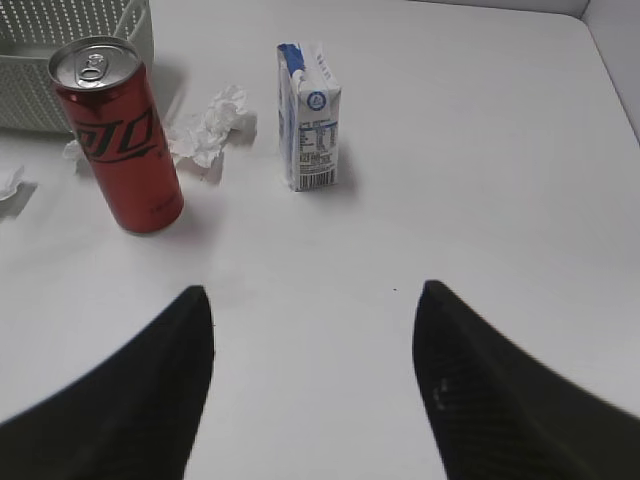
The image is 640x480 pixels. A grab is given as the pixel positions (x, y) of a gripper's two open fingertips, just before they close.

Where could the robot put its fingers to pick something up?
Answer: [[47, 116], [167, 86]]

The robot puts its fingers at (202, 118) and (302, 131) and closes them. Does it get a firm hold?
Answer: No

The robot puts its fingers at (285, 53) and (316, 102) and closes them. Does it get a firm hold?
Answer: No

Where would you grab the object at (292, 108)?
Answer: [[264, 109], [347, 89]]

